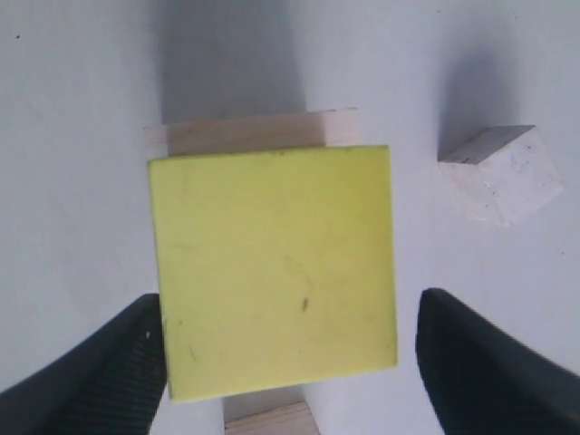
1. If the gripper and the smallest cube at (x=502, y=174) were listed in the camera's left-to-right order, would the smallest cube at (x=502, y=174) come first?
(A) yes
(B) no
(B) no
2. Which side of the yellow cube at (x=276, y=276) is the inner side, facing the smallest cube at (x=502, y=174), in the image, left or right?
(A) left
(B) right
(B) right
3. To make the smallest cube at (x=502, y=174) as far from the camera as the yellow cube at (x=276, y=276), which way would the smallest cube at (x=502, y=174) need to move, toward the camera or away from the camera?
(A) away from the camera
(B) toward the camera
(B) toward the camera
